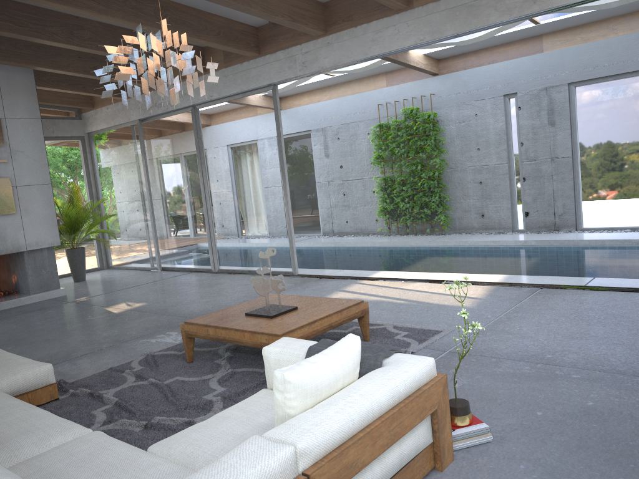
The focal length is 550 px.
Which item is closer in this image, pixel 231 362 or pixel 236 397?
pixel 236 397

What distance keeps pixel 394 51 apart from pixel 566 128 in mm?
4379

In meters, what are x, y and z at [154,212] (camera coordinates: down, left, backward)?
(-0.48, 3.01, -10.10)

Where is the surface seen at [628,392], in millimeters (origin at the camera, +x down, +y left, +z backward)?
(858, -1728, -3099)

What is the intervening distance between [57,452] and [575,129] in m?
9.15

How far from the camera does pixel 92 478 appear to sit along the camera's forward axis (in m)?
2.14

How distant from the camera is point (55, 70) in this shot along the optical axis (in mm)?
7857

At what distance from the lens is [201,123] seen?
8898 millimetres

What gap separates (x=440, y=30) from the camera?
19.6ft

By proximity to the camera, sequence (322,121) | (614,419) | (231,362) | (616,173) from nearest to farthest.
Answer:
(614,419)
(231,362)
(616,173)
(322,121)

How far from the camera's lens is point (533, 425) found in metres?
2.83

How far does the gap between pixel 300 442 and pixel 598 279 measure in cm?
502

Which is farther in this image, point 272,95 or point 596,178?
point 596,178

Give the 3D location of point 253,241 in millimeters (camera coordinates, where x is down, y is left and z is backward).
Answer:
(34, 1016, -8542)

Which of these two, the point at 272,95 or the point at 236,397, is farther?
the point at 272,95

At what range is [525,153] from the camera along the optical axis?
9.79 meters

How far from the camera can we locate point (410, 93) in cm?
1103

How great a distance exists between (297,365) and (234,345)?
2789 millimetres

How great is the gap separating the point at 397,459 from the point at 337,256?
7845 mm

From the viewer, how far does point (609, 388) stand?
3.18 meters

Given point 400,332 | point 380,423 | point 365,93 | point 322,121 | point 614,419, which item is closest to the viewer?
point 380,423

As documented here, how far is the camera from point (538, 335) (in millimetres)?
4235

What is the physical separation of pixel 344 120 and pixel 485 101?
127 inches
